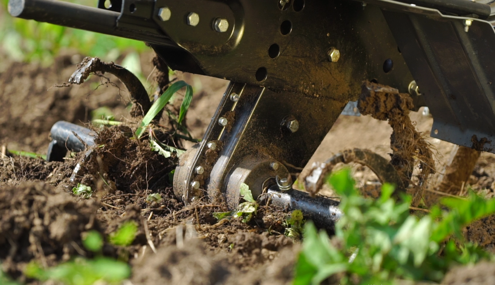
Q: Compared to 0.04 m, is the metal shaft @ (307, 206) wider? Reply YES or NO.
A: NO.
Q: Could you figure out which of the metal shaft @ (307, 206) and the grass blade @ (161, 104) is farther away?
A: The grass blade.
